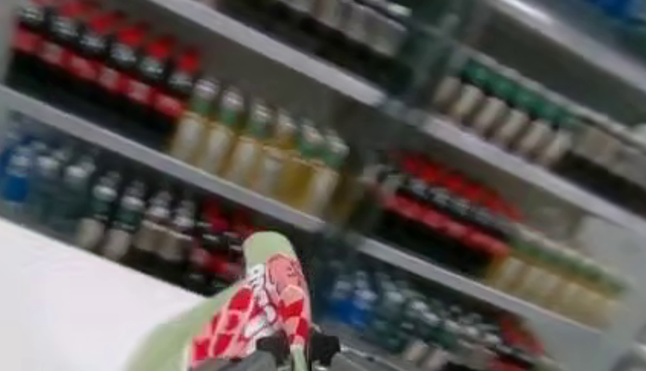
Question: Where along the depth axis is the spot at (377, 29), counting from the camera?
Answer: 1.28 m.

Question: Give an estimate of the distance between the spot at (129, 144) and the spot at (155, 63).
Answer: 0.20 m.

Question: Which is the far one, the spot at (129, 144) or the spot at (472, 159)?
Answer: The spot at (472, 159).

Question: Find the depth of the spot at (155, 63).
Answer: 1.18 m.

